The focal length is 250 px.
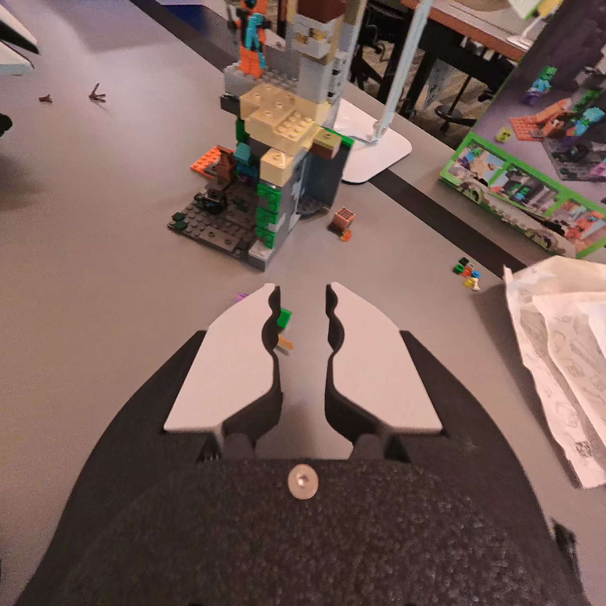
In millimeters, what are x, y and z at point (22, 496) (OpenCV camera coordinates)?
(-142, 98, 128)

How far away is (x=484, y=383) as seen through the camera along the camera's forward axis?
0.206m

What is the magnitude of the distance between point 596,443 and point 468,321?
0.119m

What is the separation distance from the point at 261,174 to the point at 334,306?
0.354ft

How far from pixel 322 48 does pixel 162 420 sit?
18.4cm

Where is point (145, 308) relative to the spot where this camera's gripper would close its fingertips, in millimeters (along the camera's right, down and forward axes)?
(-116, 12, 44)

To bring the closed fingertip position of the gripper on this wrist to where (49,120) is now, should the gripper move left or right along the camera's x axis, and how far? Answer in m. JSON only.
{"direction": "left", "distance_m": 0.269}

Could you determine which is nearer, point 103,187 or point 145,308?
point 145,308

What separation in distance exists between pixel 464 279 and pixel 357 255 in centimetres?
11.4

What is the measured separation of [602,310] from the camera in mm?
206

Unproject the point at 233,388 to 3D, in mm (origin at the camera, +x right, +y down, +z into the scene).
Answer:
(-20, 24, 72)

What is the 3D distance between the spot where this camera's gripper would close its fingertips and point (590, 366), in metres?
0.253

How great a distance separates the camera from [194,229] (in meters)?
0.228

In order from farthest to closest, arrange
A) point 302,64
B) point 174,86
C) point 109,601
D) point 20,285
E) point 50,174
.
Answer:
point 174,86
point 50,174
point 20,285
point 302,64
point 109,601

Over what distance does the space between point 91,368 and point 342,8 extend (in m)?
0.253

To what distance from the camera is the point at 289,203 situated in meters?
0.201

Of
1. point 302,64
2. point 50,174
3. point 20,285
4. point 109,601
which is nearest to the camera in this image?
point 109,601

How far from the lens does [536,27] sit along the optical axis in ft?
3.393

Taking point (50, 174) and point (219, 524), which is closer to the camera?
point (219, 524)

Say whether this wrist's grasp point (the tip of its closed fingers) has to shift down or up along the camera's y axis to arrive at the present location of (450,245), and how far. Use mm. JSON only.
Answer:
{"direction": "up", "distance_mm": 56}

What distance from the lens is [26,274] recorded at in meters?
0.185

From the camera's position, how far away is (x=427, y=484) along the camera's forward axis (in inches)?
1.93

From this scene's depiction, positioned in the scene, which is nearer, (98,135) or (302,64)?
(302,64)

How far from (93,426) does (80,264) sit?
0.123m

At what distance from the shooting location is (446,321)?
0.756 ft

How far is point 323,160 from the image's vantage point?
0.752ft

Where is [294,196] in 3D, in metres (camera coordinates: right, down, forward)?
(-0.007, -0.086, 0.205)
